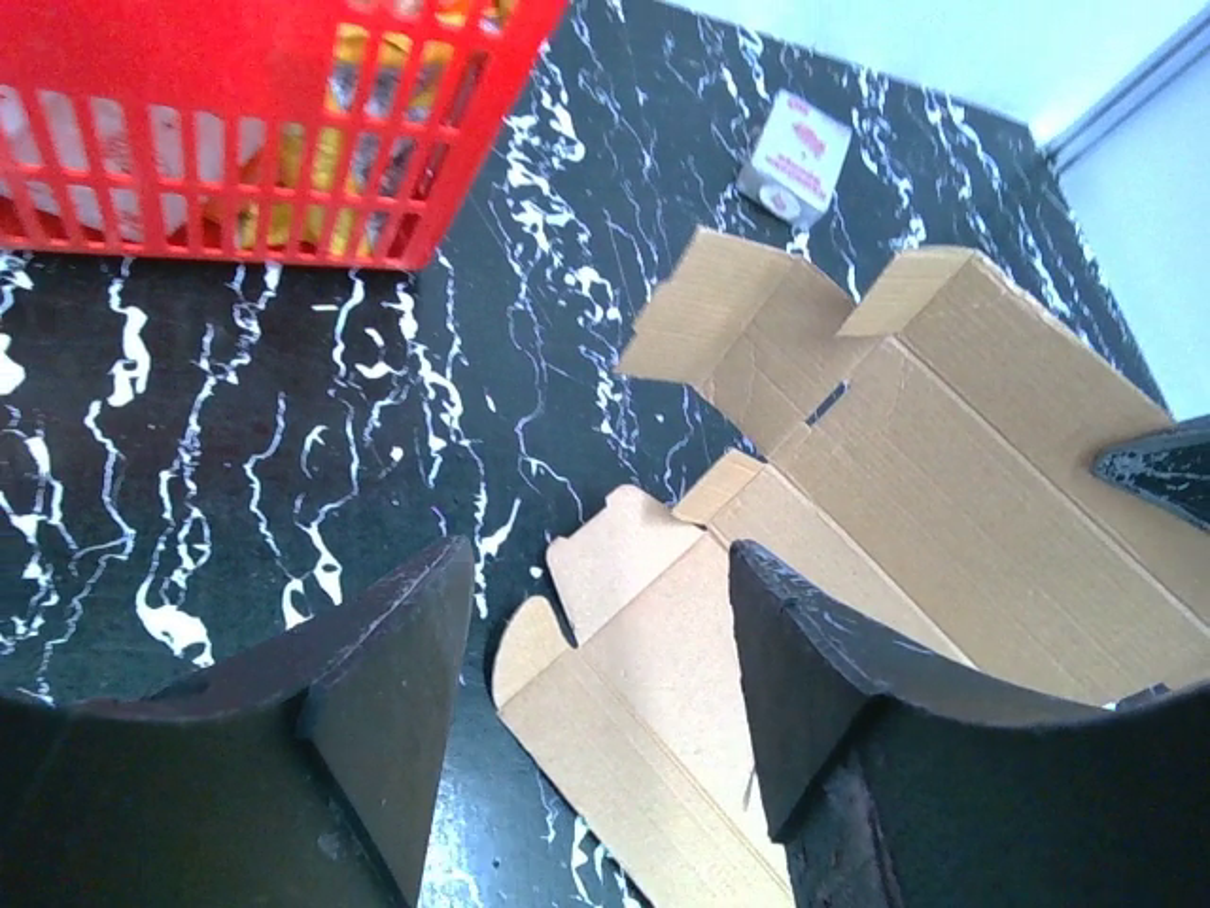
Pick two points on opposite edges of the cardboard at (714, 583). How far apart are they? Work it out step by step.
Real size: about 28.0 cm
Opposite edges: (498, 703), (1110, 367)
Size in the image = sqrt((1110 - 498)^2 + (703 - 367)^2) = 698 px
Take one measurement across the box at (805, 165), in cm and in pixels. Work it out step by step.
Real size: about 6.9 cm
Opposite edges: (757, 143), (836, 180)
Size in the image = sqrt((836 - 757)^2 + (180 - 143)^2) = 87 px
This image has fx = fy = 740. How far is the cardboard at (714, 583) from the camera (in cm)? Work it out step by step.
Depth = focal length * real size / size in the image = 740 * 28.0 / 698 = 29.7 cm
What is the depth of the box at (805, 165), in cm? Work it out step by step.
Depth = focal length * real size / size in the image = 740 * 6.9 / 87 = 58.7 cm
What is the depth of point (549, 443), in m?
0.401
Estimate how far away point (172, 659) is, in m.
0.292
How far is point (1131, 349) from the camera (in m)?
0.693
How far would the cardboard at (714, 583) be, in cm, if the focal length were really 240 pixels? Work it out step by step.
Depth = focal length * real size / size in the image = 240 * 28.0 / 698 = 9.6 cm
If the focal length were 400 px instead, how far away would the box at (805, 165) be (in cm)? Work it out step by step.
Depth = focal length * real size / size in the image = 400 * 6.9 / 87 = 31.7 cm
